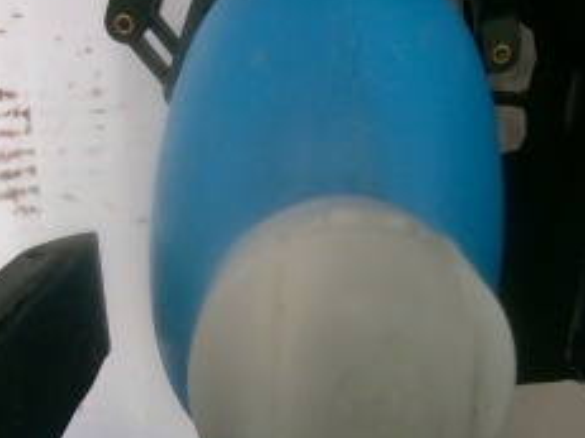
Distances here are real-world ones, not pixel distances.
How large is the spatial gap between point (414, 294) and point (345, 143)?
1.19 inches

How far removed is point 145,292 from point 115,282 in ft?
0.066

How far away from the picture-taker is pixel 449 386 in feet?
0.202

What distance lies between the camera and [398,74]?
0.088 metres

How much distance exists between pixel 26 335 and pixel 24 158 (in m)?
0.291

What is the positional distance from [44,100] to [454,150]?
0.288m

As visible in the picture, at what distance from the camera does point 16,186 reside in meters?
0.331

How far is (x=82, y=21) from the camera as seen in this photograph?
32.0 cm

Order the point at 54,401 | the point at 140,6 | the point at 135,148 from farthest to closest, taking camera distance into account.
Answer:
1. the point at 135,148
2. the point at 140,6
3. the point at 54,401

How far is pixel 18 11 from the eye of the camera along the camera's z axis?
31.4 cm

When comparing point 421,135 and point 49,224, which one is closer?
point 421,135

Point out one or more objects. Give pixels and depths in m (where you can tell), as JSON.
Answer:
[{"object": "white cap", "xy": [353, 350]}, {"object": "bottle", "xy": [327, 110], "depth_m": 0.084}]

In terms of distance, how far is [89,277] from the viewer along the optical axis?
92 mm

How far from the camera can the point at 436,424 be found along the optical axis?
0.061m

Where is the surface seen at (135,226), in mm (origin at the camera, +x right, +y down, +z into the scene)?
(-99, 5, 344)

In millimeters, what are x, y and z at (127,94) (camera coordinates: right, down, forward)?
(-99, -75, 330)

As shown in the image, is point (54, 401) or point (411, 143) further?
point (411, 143)

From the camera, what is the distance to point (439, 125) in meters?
0.105
